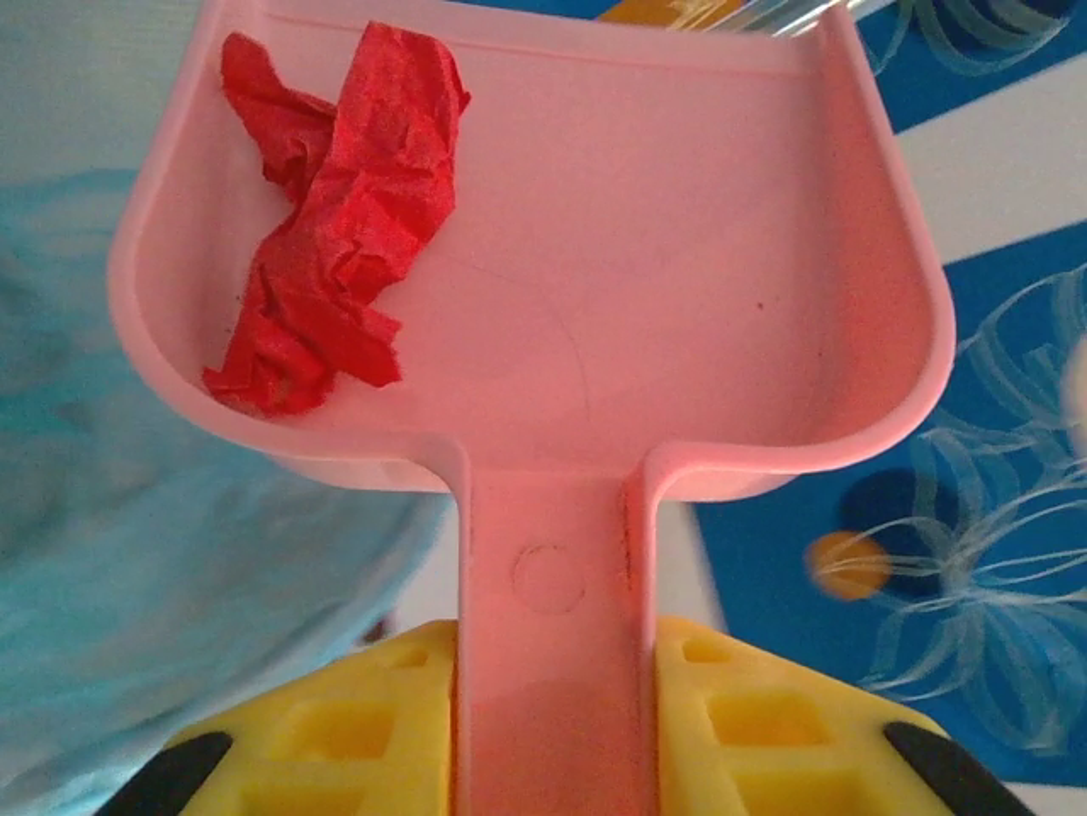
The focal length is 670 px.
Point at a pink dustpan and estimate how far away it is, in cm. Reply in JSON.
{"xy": [680, 255], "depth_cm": 14.8}
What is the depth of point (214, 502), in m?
0.159
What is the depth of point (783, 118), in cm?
15.9
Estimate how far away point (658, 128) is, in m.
0.157
